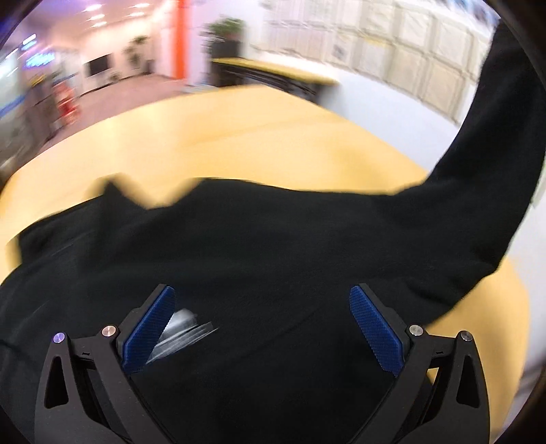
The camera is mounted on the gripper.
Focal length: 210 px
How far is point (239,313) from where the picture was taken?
0.171 meters
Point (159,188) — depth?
0.279 meters
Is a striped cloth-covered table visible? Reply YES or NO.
NO
